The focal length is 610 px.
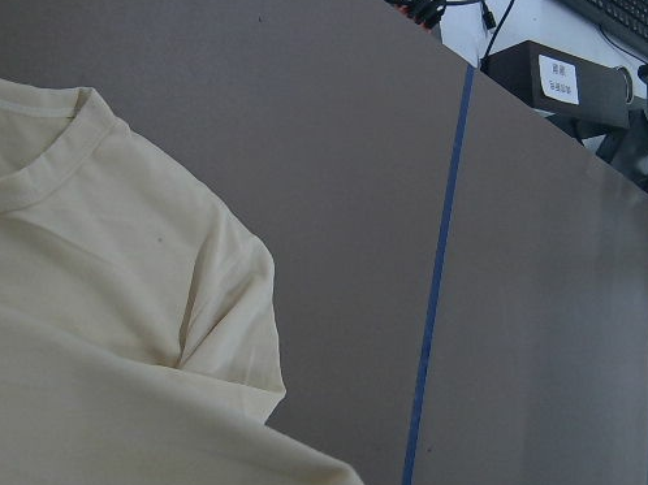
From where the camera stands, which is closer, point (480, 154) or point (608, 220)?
point (480, 154)

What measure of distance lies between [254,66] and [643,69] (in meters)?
0.559

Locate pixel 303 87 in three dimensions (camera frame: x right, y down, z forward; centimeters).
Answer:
(-1.5, -11.3, 44.2)

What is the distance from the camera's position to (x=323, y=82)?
45.4 cm

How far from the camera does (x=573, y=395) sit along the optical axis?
621mm

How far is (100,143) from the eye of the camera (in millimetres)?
345

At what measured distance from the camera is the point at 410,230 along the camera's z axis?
49.7cm

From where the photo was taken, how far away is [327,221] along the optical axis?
0.445 meters

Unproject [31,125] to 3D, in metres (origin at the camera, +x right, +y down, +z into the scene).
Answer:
(-0.157, -0.063, 0.327)

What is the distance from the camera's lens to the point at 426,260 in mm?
505

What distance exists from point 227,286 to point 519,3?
63.2 cm

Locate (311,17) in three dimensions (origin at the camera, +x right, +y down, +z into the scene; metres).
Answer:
(-0.009, -0.169, 0.453)

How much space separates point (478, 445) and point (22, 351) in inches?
15.93

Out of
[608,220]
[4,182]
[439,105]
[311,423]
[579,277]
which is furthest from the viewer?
[608,220]

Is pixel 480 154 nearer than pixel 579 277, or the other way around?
pixel 480 154

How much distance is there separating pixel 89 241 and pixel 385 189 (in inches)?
9.27

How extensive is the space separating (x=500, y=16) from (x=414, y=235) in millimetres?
421

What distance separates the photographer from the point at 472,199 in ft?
1.805

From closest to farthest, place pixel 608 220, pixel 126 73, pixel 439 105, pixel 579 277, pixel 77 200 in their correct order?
pixel 77 200, pixel 126 73, pixel 439 105, pixel 579 277, pixel 608 220

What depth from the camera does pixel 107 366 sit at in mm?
225

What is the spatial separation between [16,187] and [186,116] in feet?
0.367

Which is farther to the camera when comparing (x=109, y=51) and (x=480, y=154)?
(x=480, y=154)

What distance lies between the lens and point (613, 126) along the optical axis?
31.91 inches
